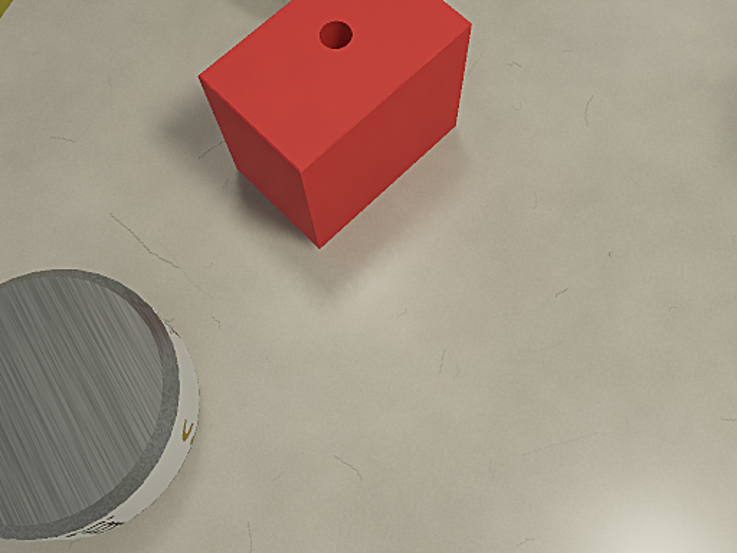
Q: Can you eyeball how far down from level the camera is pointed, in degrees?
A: approx. 71 degrees
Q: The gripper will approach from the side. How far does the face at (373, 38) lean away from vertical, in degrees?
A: approx. 90 degrees
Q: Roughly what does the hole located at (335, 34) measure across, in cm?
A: approx. 1.0cm
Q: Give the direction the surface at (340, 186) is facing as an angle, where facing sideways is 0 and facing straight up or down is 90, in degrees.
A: approx. 0 degrees
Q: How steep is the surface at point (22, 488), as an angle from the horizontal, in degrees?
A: approx. 0 degrees
